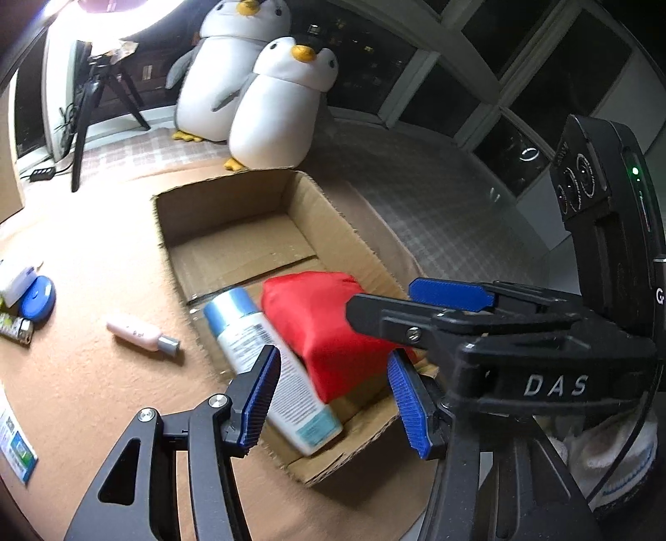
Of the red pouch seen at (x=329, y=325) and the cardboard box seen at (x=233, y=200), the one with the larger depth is the cardboard box.
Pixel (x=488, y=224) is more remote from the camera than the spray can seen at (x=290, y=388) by 49 centimetres.
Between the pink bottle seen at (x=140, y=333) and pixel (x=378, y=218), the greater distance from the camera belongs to pixel (x=378, y=218).
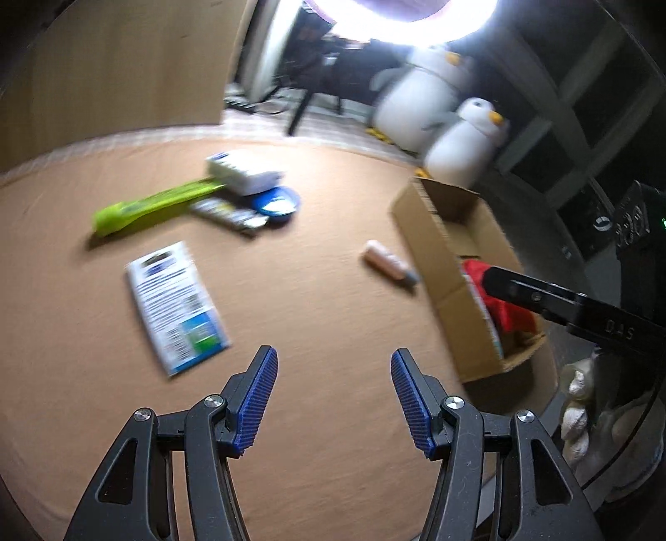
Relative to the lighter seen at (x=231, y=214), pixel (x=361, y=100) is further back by 25 centimetres.
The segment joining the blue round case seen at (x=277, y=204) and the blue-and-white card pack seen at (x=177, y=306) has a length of 14 centimetres.
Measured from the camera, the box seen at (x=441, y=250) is 27 centimetres away.
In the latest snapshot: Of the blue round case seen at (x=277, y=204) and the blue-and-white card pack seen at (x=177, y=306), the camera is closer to the blue-and-white card pack.
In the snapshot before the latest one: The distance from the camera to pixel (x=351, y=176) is 45 centimetres.
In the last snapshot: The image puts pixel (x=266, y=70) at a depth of 33 centimetres.
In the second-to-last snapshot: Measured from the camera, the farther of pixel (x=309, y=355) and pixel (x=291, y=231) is pixel (x=291, y=231).
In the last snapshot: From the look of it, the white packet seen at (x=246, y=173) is 23 centimetres from the camera.
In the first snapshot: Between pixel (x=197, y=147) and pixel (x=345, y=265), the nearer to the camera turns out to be pixel (x=345, y=265).
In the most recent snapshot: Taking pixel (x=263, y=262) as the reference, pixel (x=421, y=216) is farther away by 5 centimetres.
